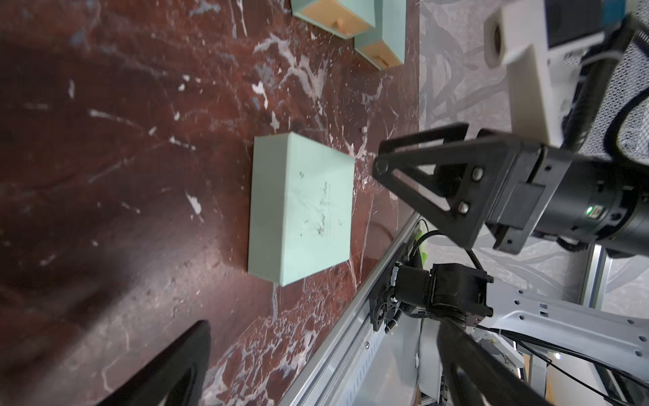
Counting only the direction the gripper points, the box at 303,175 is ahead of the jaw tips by 8.1 cm.
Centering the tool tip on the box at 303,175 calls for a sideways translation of 1.3 cm to the left.
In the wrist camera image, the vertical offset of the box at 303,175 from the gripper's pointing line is 3.4 cm up.
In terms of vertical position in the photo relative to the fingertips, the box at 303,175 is further up.
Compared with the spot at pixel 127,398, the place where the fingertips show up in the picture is higher.
